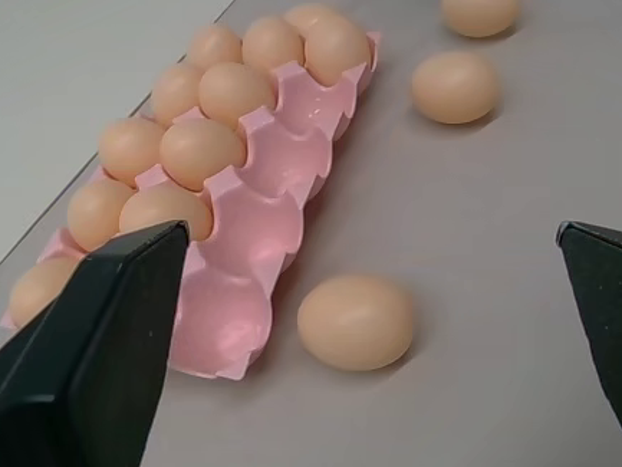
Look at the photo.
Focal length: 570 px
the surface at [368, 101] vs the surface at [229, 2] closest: The surface at [368, 101].
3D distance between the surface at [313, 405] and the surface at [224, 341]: 48 millimeters.
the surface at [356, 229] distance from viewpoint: 279 millimeters.
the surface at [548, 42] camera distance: 322 millimeters.
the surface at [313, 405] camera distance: 228 millimeters.
